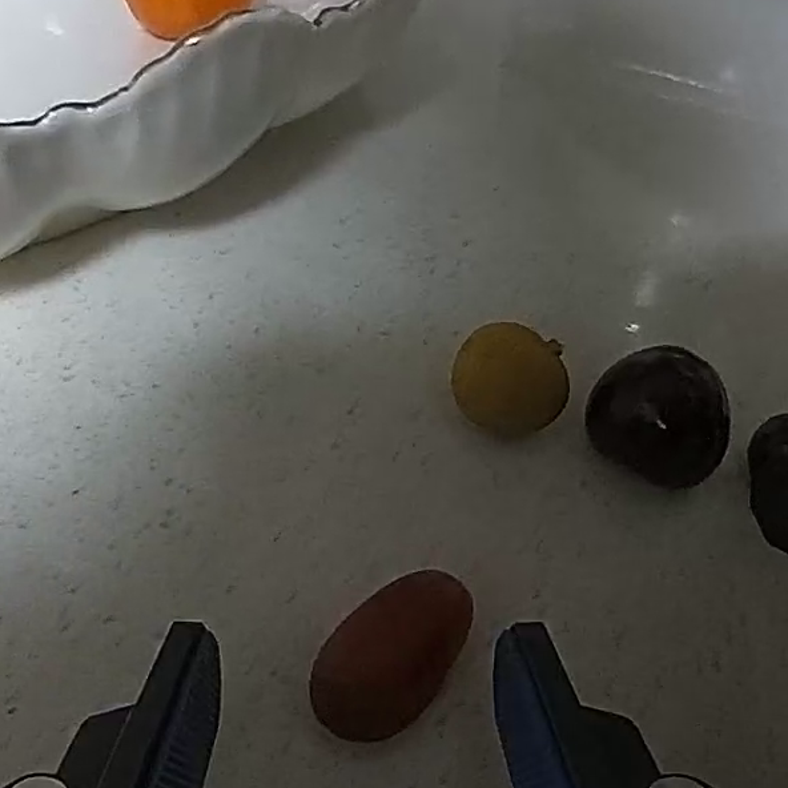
Say the depth of the red-brown oval fruit at (x=390, y=656). (in centimeters)
Around 12.4 cm

gripper aperture needed for the red-brown oval fruit at (x=390, y=656)? (in centimeters)
Around 1.9 cm

Give an estimate of the overall length of the red-brown oval fruit at (x=390, y=656). (in centimeters)
Around 3.2 cm

